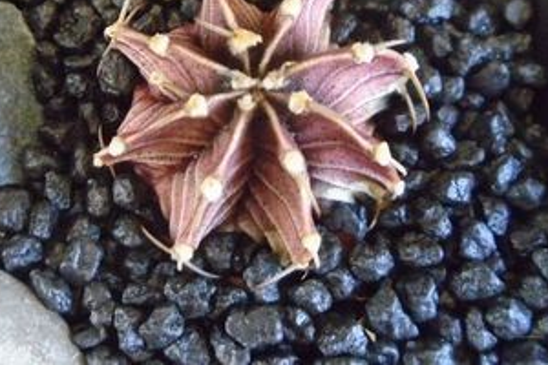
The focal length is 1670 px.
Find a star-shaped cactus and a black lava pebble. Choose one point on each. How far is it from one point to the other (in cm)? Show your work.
Star-shaped cactus: pixel (256, 117), depth ≈ 23.1 cm
Black lava pebble: pixel (254, 327), depth ≈ 23.4 cm
Difference across the image ≈ 2.9 cm
Depth difference = 23.4 - 23.1 = 0.3 cm
Straight-line distance = sqrt(difference across the image^2 + depth difference^2) = sqrt(2.9^2 + 0.3^2) = 2.9 cm
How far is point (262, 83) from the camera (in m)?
0.23
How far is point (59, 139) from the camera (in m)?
0.25
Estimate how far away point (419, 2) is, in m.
0.26
